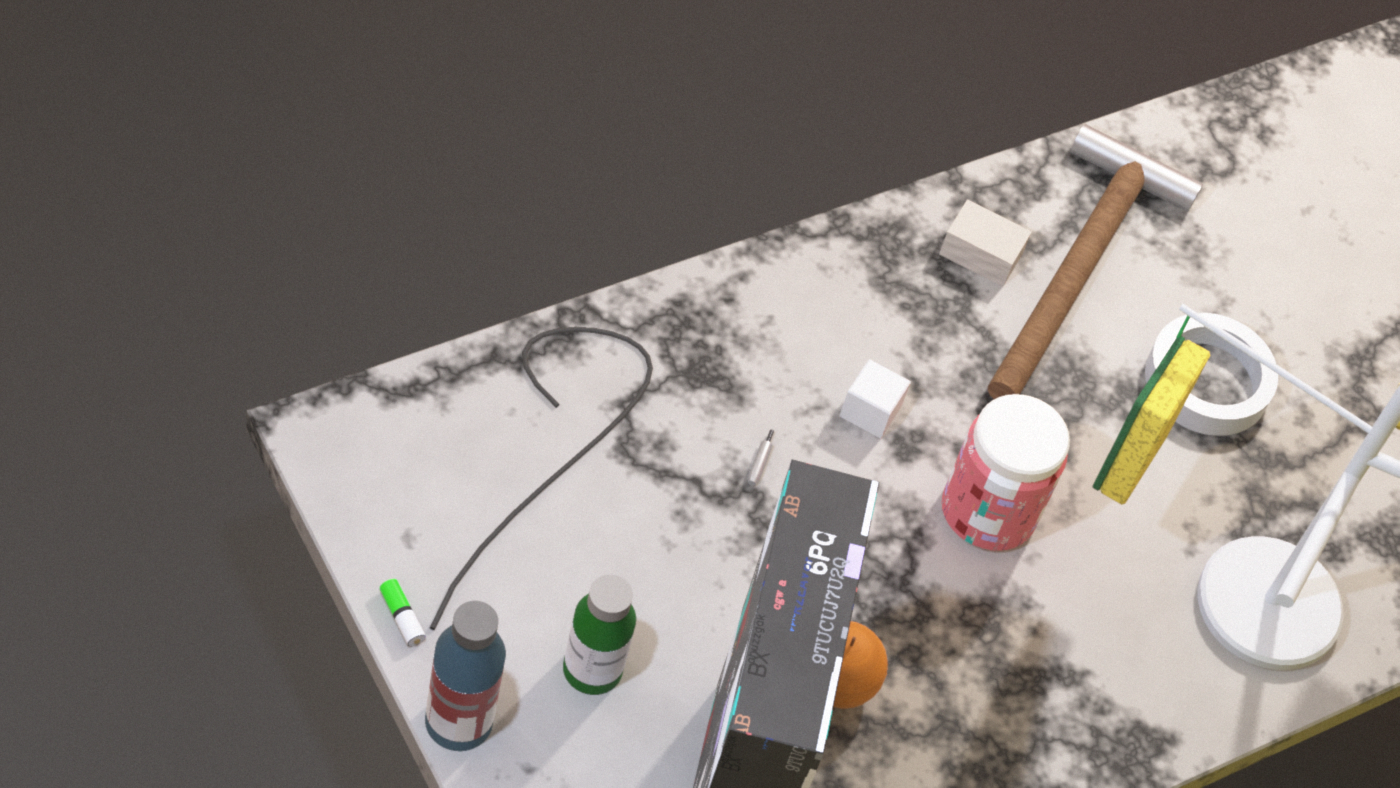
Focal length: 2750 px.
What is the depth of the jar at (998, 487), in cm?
214.1
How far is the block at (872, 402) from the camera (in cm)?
209.5
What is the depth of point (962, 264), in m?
2.229
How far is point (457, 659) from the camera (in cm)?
183.0
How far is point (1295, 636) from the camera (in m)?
2.063
